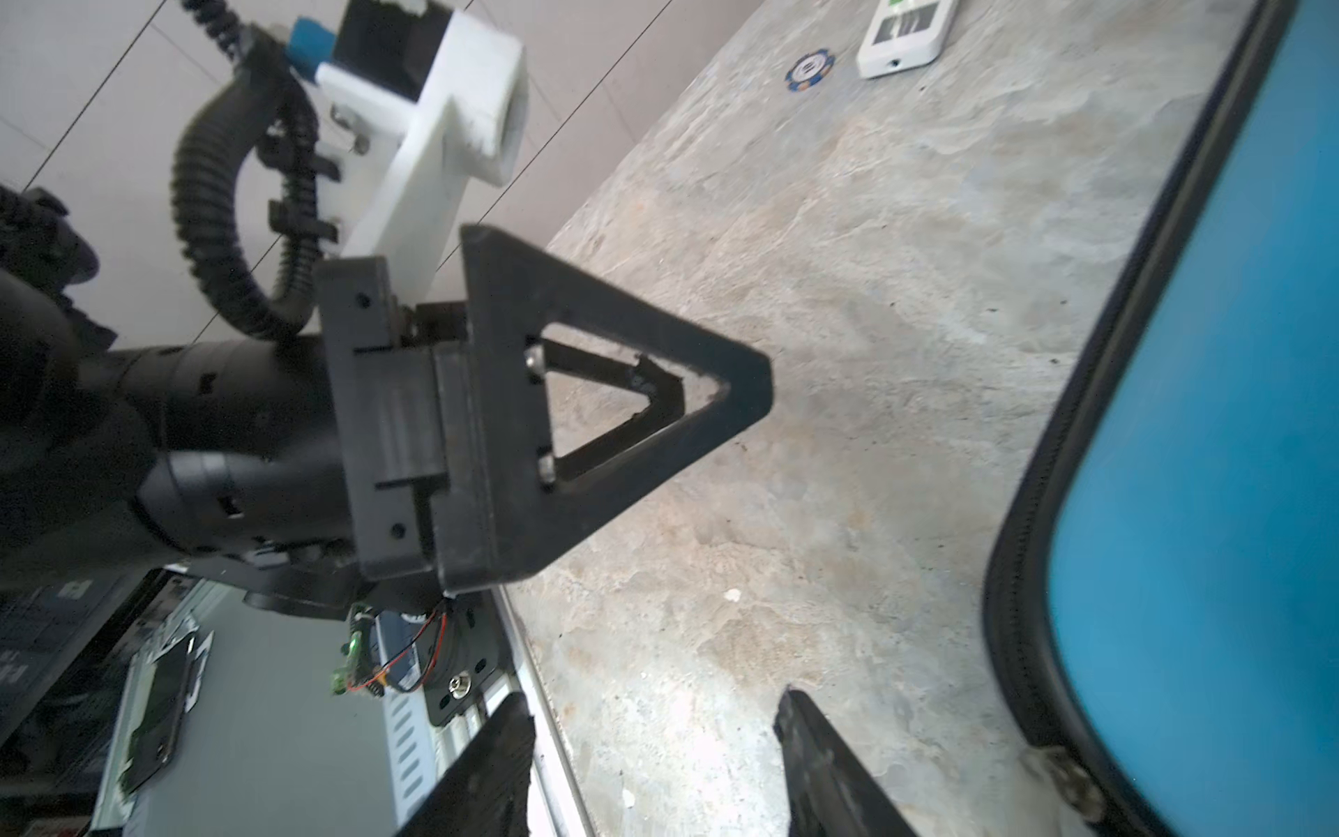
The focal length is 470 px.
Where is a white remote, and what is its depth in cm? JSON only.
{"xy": [909, 30], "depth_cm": 34.4}
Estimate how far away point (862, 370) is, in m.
0.27
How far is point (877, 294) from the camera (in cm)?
28.9
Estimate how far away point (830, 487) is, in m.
0.26
